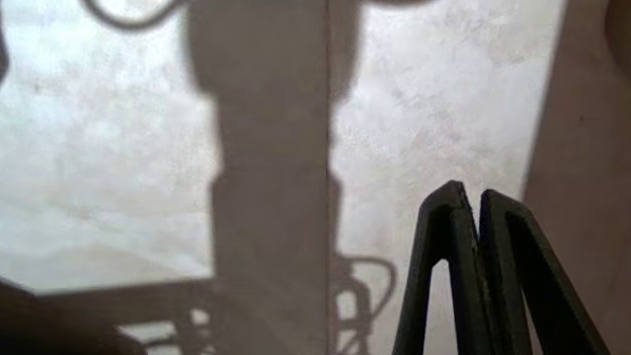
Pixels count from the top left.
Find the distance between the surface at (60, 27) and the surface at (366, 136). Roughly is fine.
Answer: ~22 cm
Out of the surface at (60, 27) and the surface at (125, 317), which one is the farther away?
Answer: the surface at (125, 317)
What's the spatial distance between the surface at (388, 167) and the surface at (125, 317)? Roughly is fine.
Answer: ~26 cm
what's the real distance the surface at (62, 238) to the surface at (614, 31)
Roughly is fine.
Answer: ~45 cm
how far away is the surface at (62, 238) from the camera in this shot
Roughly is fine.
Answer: ~54 cm
